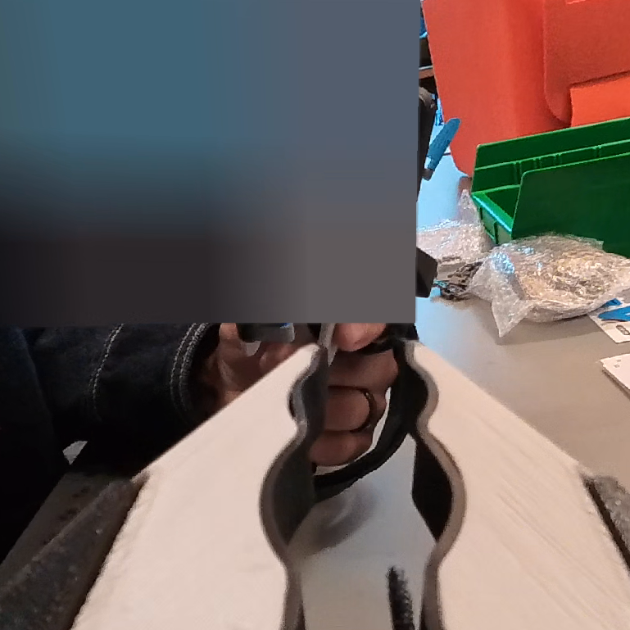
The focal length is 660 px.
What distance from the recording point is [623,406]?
38.7 centimetres

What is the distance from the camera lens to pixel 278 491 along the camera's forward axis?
0.09m

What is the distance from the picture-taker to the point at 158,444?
409mm

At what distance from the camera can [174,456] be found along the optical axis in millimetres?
100

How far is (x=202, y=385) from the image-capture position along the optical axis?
1.315 feet

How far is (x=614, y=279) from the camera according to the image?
0.49 meters

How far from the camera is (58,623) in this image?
72 millimetres

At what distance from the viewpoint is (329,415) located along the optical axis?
0.30 meters
